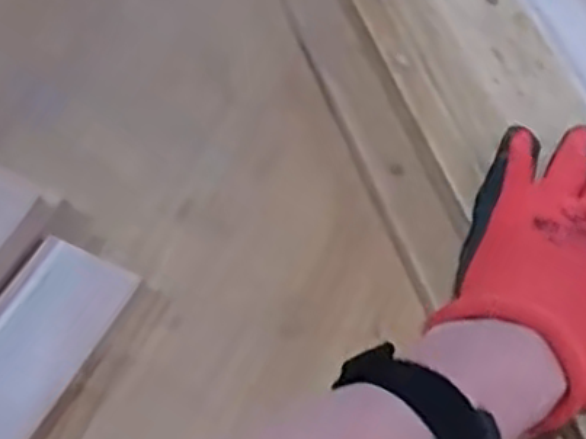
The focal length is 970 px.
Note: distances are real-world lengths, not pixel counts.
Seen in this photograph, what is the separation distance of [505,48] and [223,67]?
0.176 meters

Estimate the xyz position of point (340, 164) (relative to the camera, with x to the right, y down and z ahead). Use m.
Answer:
(0.028, -0.031, 0.555)

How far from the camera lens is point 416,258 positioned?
512 mm

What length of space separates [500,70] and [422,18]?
2.24 inches

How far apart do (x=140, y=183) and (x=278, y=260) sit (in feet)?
0.320

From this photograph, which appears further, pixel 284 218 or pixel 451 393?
pixel 284 218

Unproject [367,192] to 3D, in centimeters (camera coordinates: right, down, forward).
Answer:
(4.2, -1.5, 54.3)

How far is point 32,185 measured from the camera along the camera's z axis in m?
0.563

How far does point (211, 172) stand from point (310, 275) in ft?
0.300

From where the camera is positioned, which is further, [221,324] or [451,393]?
[221,324]

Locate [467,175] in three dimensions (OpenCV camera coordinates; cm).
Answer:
(8.8, -2.2, 48.5)

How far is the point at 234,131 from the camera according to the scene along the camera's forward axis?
1.930ft

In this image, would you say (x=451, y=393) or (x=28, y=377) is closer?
(x=451, y=393)

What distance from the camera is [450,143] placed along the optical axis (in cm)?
50.1

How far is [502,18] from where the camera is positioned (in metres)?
0.577

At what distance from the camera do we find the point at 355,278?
1.736ft

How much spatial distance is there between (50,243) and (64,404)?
89 mm

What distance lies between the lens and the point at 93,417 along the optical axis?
50.5 centimetres

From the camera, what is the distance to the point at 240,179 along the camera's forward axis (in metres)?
0.569

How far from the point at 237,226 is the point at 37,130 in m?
0.145

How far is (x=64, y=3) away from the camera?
0.663 m
